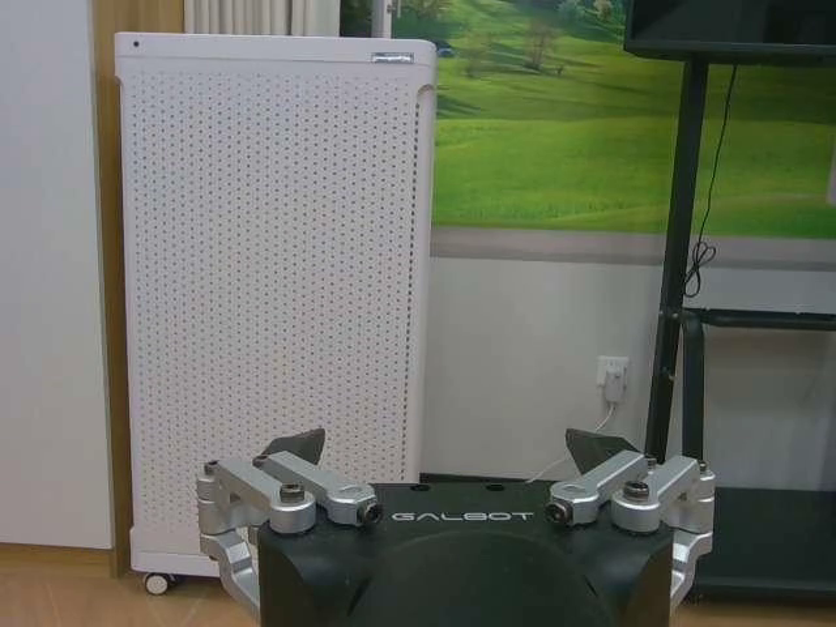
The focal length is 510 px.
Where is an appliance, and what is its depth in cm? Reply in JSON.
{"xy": [274, 288], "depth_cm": 91.6}
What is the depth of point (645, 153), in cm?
134.1
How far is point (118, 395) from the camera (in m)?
1.00
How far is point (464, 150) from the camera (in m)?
1.37
